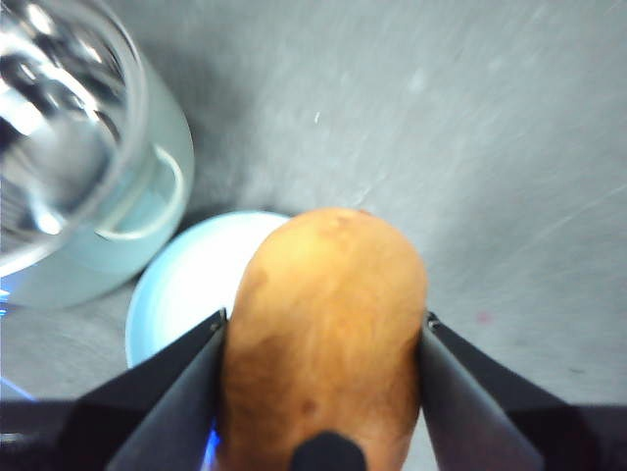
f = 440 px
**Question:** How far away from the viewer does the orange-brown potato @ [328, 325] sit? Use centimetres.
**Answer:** 9.8 centimetres.

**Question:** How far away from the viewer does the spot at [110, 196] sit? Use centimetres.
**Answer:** 29.1 centimetres.

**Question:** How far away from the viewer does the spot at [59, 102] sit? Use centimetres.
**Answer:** 40.8 centimetres.

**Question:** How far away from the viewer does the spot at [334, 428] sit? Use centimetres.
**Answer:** 9.4 centimetres.

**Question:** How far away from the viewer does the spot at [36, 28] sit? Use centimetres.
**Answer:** 34.8 centimetres.

